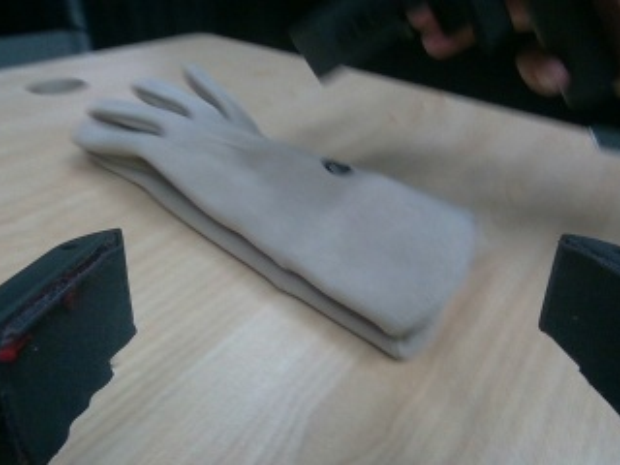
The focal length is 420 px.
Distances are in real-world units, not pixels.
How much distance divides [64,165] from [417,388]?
0.246 metres

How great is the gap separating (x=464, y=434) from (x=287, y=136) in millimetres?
234

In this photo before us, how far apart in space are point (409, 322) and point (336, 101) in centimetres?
26.4

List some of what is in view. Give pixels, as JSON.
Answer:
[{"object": "glove", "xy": [303, 208]}]

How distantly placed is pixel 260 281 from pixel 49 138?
0.215 meters

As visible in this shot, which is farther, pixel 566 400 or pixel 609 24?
pixel 609 24

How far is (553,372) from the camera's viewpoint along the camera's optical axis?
0.158 meters

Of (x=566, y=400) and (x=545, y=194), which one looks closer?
(x=566, y=400)

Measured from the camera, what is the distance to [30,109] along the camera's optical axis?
0.335 m

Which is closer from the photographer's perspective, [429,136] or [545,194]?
[545,194]

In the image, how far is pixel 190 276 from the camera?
0.188 m

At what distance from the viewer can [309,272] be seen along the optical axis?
18.3 cm

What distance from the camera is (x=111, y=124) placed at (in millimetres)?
259

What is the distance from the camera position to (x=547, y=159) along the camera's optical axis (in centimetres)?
30.0

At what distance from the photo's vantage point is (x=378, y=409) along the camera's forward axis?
0.141 metres

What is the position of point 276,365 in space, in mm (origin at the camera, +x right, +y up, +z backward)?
(-13, -49, -153)

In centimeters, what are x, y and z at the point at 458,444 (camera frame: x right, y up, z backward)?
(4.7, -6.7, -13.3)

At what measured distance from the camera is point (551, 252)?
0.709 ft
